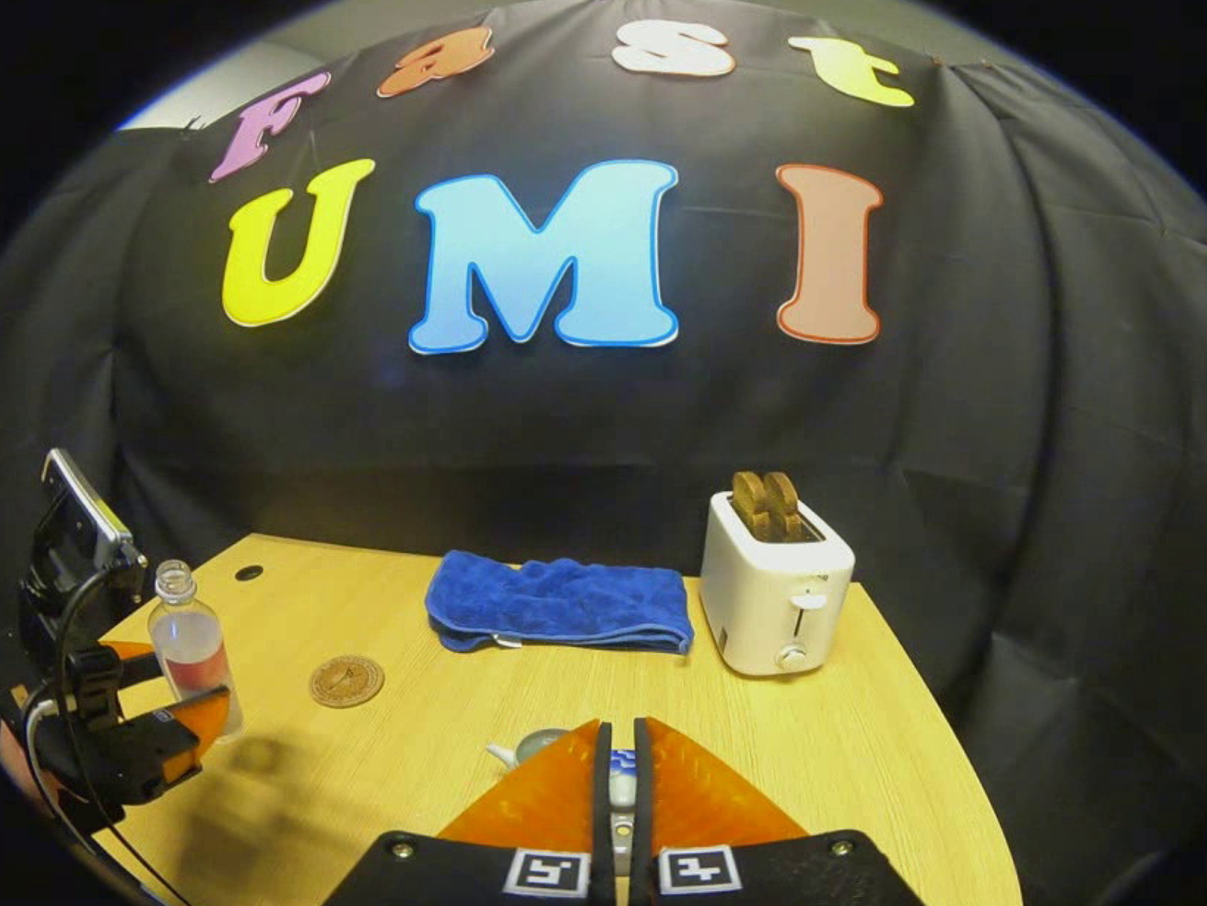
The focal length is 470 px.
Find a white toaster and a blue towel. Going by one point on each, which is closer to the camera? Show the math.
White toaster: pixel (775, 586), depth ~ 42.8 cm
Blue towel: pixel (560, 600), depth ~ 57.3 cm
Compare the depths: 42.8 < 57.3
Closer: white toaster
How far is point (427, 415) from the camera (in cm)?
61.4
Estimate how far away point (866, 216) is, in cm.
45.2
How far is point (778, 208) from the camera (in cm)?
46.2
